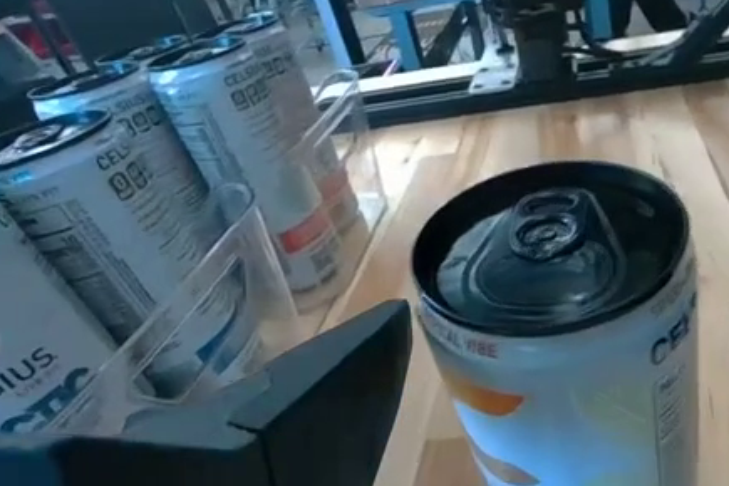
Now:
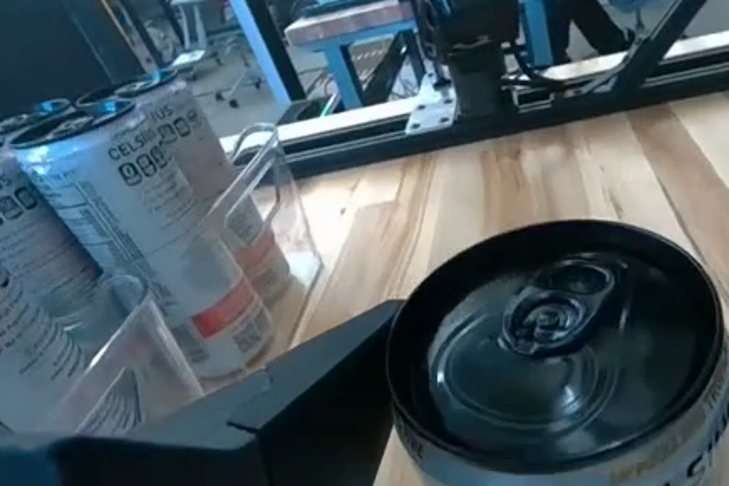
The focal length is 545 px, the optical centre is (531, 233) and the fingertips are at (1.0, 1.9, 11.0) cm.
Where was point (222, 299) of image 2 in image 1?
[303, 221]
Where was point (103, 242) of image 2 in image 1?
[211, 158]
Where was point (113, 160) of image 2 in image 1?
[227, 86]
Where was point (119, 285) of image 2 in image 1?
[225, 196]
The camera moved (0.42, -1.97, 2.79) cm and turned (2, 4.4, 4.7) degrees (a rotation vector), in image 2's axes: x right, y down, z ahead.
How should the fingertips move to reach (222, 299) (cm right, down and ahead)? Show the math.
In image 1: (303, 221)
Lens distortion: small
Corrected for the turn = (303, 221) rotated by (-2, -4.4, -4.7) degrees = (253, 261)
Disparity in y = 261 - 299 = -38 px
Pixels from centre = 261 - 233 = 28 px
Depth = (focal length * move down - pixels from centre * move ahead) / disparity = (545 * (-1.97) - 28 * 2.79) / (-38) = (-1073.65 - 78.12) / (-38) = -1151.77 / (-38) = 30.3 cm
Right of the camera: about -17.4 cm
Down from the camera: about 3.7 cm
Offset = (right, down, depth) - fingertips = (-17.4, 3.7, 30.3) - (1.0, 1.9, 11.0) = (-18.4, 1.8, 19.3) cm
Between the fingers? no
